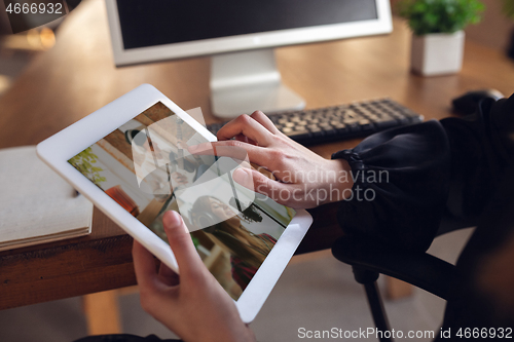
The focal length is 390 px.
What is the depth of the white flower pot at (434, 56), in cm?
100.9
